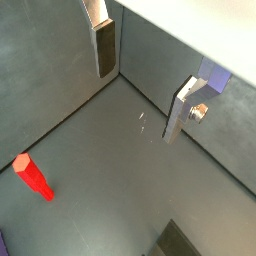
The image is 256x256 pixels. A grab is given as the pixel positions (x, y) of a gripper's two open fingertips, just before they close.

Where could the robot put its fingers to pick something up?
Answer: [[18, 191], [44, 161]]

